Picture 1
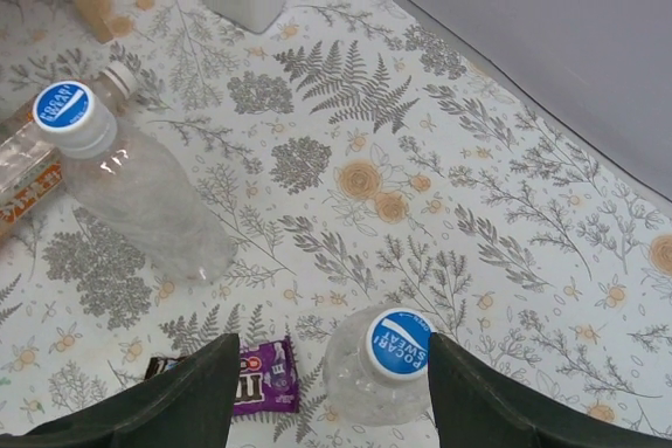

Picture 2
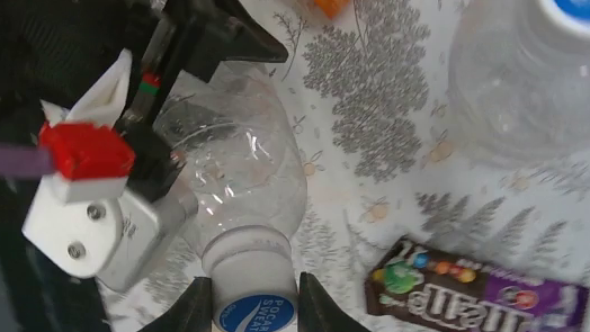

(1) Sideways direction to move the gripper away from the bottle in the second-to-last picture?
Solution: Right
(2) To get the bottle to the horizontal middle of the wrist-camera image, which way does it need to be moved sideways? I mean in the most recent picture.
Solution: Left
